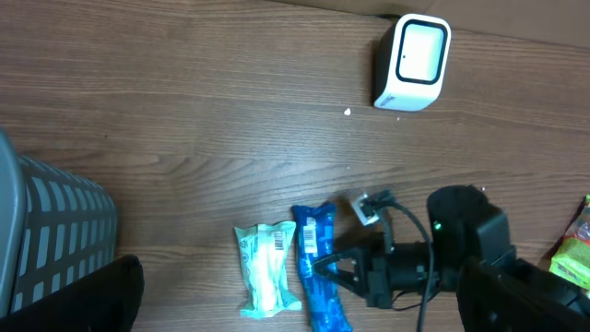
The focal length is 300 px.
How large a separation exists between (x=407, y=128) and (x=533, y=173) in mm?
264

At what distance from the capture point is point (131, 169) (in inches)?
16.09

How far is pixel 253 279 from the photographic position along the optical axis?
392 mm

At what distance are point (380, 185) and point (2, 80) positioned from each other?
54.6 centimetres

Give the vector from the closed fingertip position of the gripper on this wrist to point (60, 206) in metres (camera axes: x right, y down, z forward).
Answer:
(-0.181, -0.004, 0.133)

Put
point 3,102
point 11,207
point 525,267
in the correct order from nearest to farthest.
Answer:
point 11,207 < point 525,267 < point 3,102

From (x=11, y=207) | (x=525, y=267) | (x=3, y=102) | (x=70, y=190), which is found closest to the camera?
(x=11, y=207)

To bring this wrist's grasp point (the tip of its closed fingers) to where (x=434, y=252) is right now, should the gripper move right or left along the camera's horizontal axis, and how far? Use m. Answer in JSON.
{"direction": "right", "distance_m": 0.155}

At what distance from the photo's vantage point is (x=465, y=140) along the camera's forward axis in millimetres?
522

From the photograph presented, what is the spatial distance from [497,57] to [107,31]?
658 mm

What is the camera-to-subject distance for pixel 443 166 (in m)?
0.508

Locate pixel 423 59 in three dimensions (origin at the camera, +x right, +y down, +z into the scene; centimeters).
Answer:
(18.4, -15.7, 43.3)

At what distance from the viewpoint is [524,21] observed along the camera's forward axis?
1.726 feet

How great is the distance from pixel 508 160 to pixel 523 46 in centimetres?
22.8

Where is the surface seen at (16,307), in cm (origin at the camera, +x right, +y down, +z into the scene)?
(-16.5, 8.2, 17.5)

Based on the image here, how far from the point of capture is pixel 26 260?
18.3 cm

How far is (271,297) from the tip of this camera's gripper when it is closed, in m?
0.324

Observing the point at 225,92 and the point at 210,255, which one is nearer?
the point at 210,255

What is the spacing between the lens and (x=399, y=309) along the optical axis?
46.4 cm

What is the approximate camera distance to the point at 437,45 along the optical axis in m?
0.433

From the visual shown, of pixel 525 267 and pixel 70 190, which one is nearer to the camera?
pixel 70 190

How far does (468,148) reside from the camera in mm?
522

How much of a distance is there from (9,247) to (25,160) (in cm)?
9.0

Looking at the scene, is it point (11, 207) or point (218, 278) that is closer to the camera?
point (11, 207)

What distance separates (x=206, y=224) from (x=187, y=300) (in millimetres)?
104

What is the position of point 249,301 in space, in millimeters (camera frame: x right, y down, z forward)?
(-67, 188, 420)

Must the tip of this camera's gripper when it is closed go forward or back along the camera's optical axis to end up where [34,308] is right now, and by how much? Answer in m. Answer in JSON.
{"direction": "back", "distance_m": 0.033}
